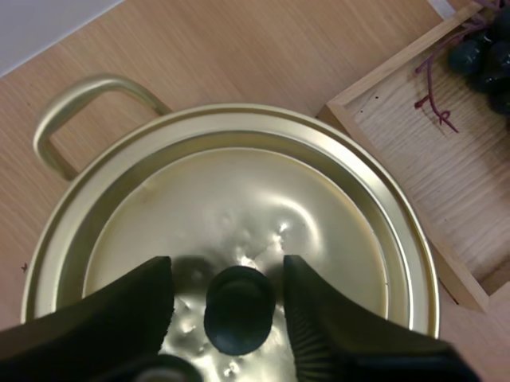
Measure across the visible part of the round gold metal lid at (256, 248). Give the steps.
Actual size: about 16.4 cm
Edge pixels: (71, 186), (438, 309)
Size in pixels = sqrt((438 - 71)^2 + (309 - 186)^2) = 387 px
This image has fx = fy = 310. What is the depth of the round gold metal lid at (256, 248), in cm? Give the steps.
Distance = focal length * actual size / size in pixels = 310 * 16.4 / 387 = 13.1 cm
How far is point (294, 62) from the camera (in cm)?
22.0
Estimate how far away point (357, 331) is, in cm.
6.2
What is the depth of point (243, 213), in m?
0.136
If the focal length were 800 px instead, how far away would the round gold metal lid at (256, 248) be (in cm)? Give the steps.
Distance = focal length * actual size / size in pixels = 800 * 16.4 / 387 = 33.9 cm
